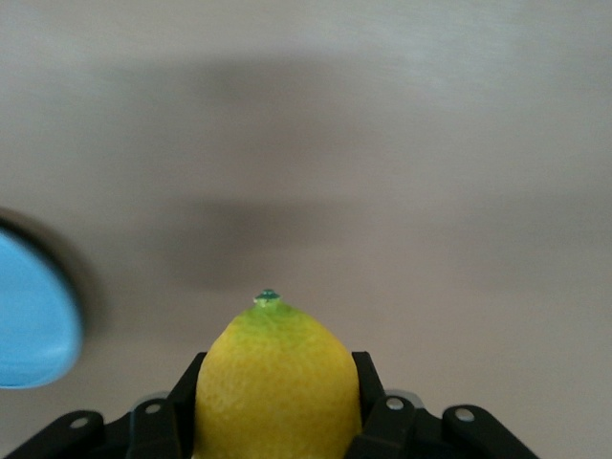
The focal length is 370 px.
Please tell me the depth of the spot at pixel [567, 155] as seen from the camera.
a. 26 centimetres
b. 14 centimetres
a.

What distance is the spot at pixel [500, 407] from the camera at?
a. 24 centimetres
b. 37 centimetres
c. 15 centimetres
b.

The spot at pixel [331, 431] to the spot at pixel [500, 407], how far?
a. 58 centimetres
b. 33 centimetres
b.

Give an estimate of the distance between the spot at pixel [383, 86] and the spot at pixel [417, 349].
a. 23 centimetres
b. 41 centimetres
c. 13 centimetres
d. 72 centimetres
a.

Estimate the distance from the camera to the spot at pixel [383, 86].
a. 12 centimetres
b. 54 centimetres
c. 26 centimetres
c.

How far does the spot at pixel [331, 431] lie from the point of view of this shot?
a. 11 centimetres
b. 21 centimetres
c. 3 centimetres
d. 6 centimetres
a.

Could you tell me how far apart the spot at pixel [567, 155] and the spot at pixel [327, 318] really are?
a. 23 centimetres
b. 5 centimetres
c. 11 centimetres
a.

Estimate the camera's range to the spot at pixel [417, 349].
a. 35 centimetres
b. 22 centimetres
a.

